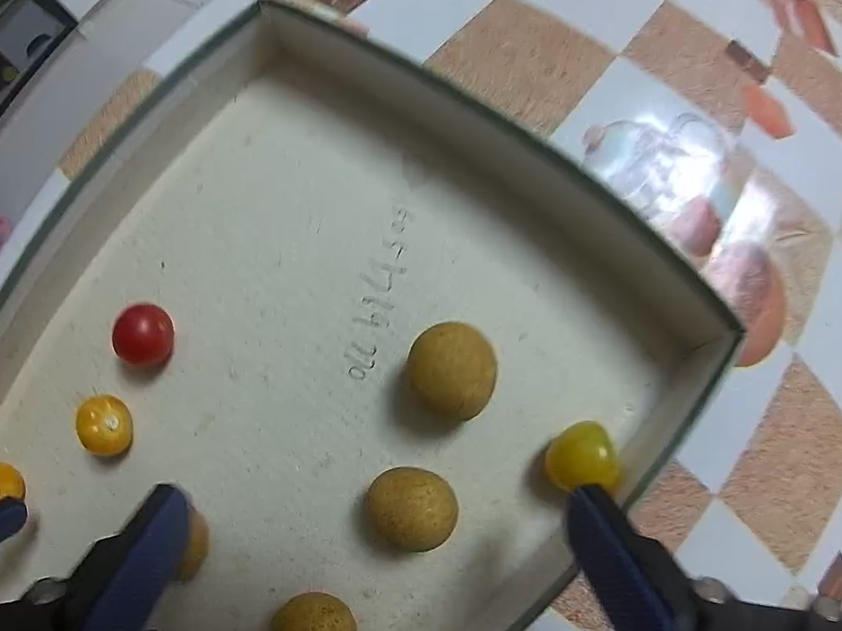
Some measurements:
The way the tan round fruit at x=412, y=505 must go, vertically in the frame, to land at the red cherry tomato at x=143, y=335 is up.
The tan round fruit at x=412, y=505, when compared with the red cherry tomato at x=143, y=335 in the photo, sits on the right.
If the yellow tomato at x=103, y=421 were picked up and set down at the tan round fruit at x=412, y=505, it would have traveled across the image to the right.
